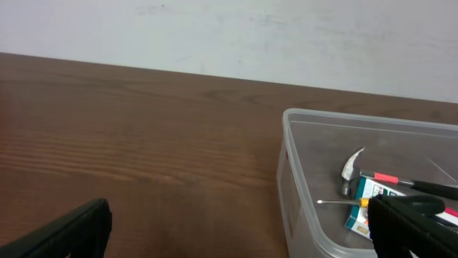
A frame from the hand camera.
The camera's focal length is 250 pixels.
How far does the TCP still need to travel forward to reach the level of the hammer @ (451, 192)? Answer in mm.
It's 189 millimetres.
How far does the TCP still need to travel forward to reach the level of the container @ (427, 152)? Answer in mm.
It's 237 millimetres.
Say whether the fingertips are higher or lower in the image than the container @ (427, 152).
The fingertips are lower in the image.
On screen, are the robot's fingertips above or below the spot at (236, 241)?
In the picture, the robot's fingertips are above the spot at (236, 241).
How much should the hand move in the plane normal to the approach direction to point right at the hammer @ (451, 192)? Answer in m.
The alignment correction needed for the hammer @ (451, 192) in the tool frame is 0.276 metres right and 0.166 metres down.
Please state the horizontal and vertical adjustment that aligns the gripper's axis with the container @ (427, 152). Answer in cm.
In the gripper's frame, pointing the fingers straight at the container @ (427, 152) calls for a shift of 26.3 centimetres right and 13.2 centimetres down.
